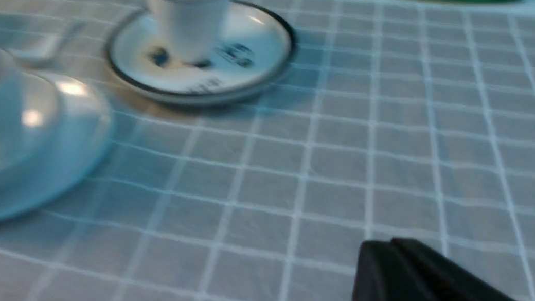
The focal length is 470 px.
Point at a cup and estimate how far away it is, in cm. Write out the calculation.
Pixel: (196, 4)
Opposite edges: (150, 11), (225, 17)
Size in the image = √((225 - 150)² + (17 - 11)²) = 75 px
Physical size ≈ 6.9 cm
Distance from the camera = focal length × physical size / size in the image = 470 × 6.9 / 75 = 43.2 cm
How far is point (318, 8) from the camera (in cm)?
55.8
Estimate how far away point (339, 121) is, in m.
0.406
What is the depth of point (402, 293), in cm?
8.9
